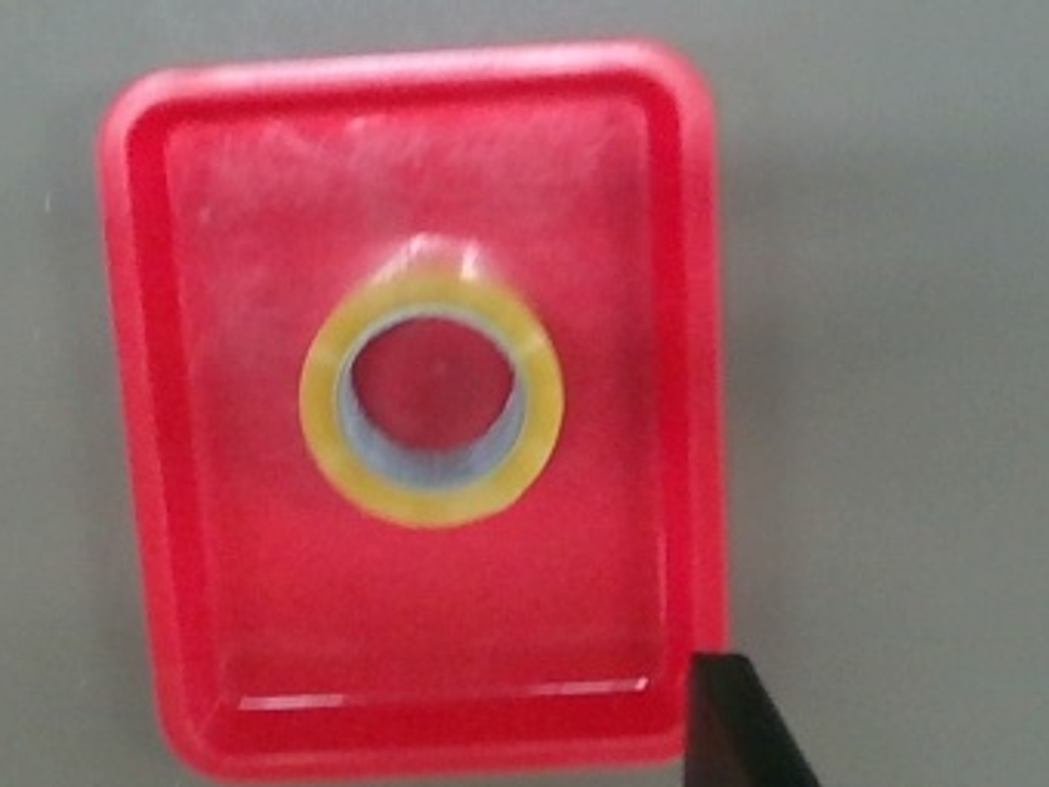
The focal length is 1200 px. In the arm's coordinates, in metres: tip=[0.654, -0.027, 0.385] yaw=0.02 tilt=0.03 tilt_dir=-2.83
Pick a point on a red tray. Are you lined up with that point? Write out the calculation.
Red tray: pixel (482, 597)
Going straight down, the gripper lands at: (415, 287)
Offset right in the image ~ 0.030 m
Offset up in the image ~ -0.161 m
Image right, in the arm's axes = (cos(yaw), sin(yaw)) = (cos(0.02), sin(0.02)) = (1.000, 0.020)
Image up, in the arm's axes = (-sin(yaw), cos(yaw)) = (-0.020, 1.000)
Move = offset right * image right + offset up * image up = 0.030 * (1.000, 0.020) + (-0.161) * (-0.020, 1.000) = (0.033, -0.160) m
Goal = tip + move = (0.654, -0.027) + (0.033, -0.160) = (0.687, -0.187) m
Distance to move = sqrt(0.033**2 + (-0.160)**2) = 0.163 m
Lined up (within 0.02 m)? 0.163 >= 0.02, so no
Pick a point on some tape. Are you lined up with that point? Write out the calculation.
Tape: pixel (405, 486)
Going straight down, the gripper lands at: (415, 287)
Offset right in the image ~ -0.005 m
Offset up in the image ~ -0.088 m
Image right, in the arm's axes = (cos(yaw), sin(yaw)) = (cos(0.02), sin(0.02)) = (1.000, 0.020)
Image up, in the arm's axes = (-sin(yaw), cos(yaw)) = (-0.020, 1.000)
Move = offset right * image right + offset up * image up = -0.005 * (1.000, 0.020) + (-0.088) * (-0.020, 1.000) = (-0.003, -0.088) m
Goal = tip + move = (0.654, -0.027) + (-0.003, -0.088) = (0.651, -0.115) m
Distance to move = sqrt((-0.003)**2 + (-0.088)**2) = 0.088 m
Lined up (within 0.02 m)? 0.088 >= 0.02, so no
